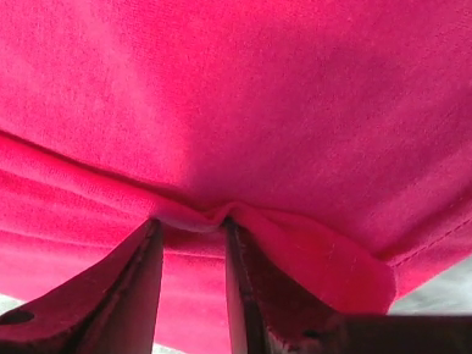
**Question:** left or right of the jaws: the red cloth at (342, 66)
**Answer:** right

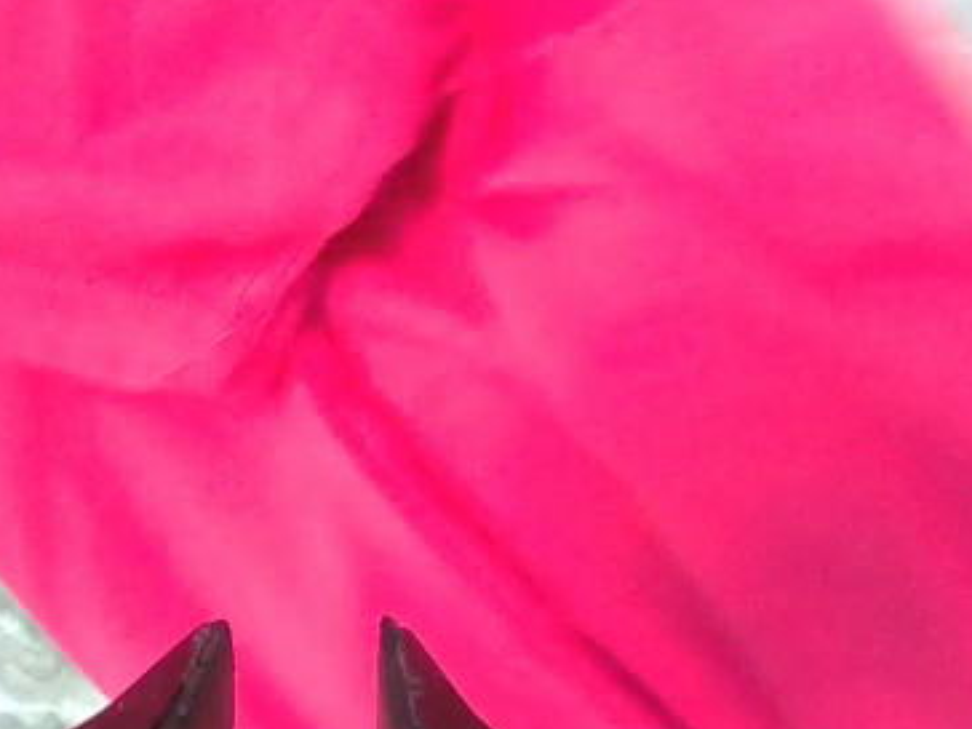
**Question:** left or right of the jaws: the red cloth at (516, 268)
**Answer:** right

